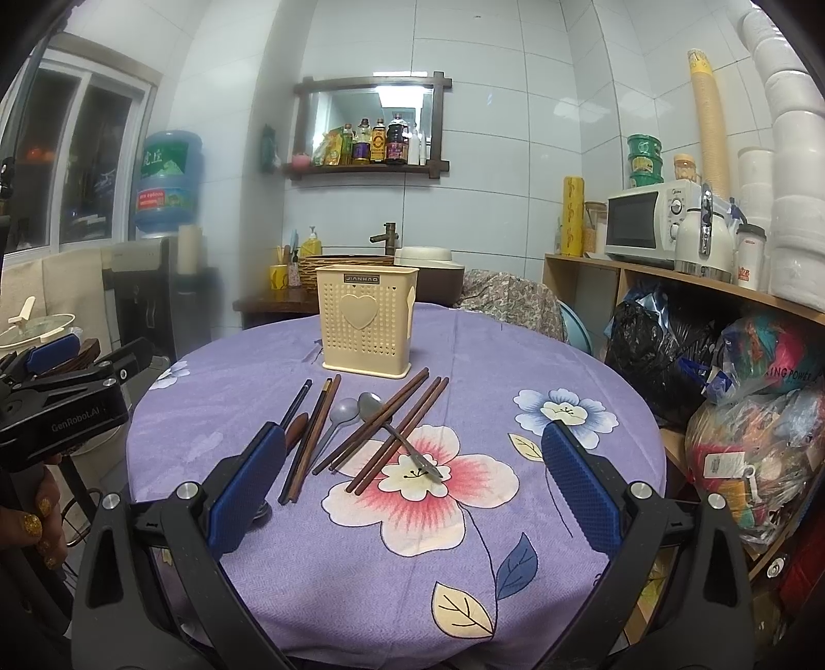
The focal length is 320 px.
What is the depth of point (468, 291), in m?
1.119
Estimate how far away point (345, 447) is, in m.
0.287
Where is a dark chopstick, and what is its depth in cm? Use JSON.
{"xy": [433, 396], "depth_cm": 39.9}
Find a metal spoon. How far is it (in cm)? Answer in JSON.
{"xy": [370, 403], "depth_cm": 35.5}
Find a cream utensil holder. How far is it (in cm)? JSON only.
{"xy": [365, 303], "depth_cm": 43.2}
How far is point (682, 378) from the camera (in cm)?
53.7
